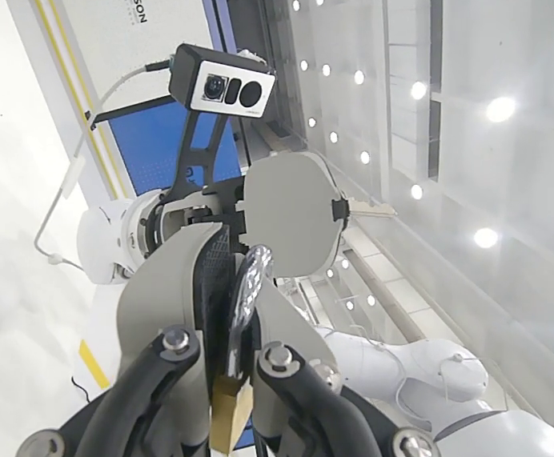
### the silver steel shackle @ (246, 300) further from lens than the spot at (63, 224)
no

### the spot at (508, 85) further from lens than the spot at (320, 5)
no

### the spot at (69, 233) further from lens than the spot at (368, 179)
no

